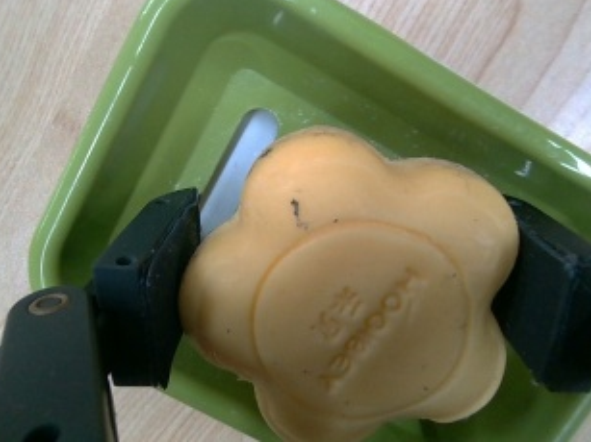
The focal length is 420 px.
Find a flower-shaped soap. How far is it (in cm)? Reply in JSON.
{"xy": [343, 283], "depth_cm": 6.2}
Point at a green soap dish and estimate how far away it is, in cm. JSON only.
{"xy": [241, 47], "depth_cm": 10.3}
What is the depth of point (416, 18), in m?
0.115
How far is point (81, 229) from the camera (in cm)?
9.5
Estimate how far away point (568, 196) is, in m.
0.095
